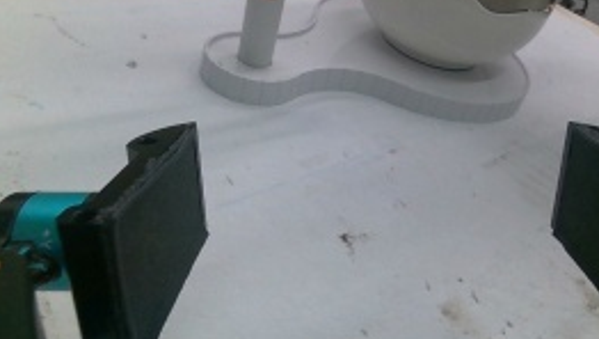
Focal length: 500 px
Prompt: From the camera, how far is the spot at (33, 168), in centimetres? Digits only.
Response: 20.6

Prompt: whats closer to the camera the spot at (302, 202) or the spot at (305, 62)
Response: spot at (302, 202)

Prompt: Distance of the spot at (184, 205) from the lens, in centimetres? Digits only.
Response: 9.4

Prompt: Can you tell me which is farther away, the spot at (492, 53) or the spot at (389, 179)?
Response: spot at (492, 53)

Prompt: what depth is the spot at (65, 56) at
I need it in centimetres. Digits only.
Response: 27.1

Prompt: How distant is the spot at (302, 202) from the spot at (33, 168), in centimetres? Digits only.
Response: 11.1

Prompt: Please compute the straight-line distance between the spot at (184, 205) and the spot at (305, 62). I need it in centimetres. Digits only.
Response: 21.8

